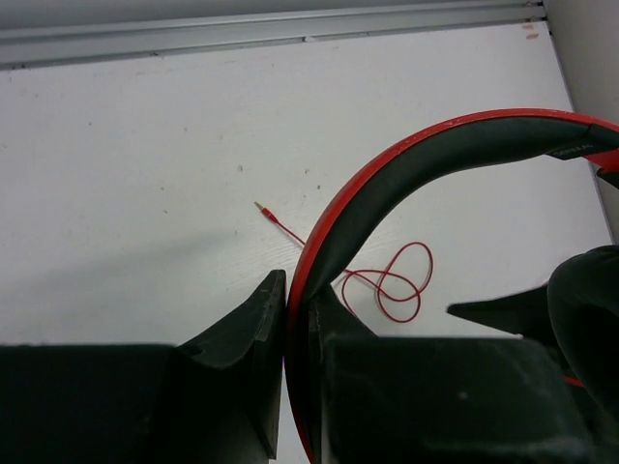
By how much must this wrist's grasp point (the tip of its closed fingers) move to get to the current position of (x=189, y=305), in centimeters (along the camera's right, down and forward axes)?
(-13.7, 7.1, 29.7)

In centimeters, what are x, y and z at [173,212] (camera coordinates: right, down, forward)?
(-16.3, -2.4, 45.3)

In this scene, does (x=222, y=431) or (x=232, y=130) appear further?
(x=232, y=130)

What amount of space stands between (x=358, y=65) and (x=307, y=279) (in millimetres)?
519

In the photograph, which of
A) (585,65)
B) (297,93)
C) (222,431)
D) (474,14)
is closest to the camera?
(222,431)

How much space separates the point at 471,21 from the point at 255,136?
18.00 inches

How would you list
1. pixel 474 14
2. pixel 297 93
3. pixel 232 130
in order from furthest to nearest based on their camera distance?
1. pixel 474 14
2. pixel 297 93
3. pixel 232 130

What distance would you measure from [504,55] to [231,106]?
1.632 feet

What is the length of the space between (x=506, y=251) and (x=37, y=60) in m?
0.694

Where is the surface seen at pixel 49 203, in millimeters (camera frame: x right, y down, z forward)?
(-286, -31, 413)

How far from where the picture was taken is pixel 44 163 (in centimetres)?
41.6

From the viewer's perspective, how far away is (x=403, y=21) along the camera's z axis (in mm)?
606

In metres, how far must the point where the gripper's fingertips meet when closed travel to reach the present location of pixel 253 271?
0.333

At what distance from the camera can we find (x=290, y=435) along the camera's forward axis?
18.42 inches

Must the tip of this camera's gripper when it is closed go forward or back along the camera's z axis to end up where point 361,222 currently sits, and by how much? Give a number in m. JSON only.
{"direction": "back", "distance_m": 0.031}

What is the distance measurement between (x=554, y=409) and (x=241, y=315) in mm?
78

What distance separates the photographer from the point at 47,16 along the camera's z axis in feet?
1.474

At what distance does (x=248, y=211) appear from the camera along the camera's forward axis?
480 mm

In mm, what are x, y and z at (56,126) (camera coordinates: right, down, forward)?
(-286, -120, 424)

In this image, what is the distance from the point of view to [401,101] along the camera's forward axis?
0.572m

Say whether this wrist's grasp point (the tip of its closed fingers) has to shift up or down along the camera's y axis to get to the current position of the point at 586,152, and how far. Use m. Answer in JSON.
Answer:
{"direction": "up", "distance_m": 0.044}

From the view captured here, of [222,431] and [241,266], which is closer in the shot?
[222,431]

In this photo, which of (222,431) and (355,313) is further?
(355,313)

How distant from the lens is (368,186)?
0.117 meters

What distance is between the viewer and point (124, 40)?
0.471m

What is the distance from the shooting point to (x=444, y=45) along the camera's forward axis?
24.22 inches

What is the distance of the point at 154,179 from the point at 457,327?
468mm
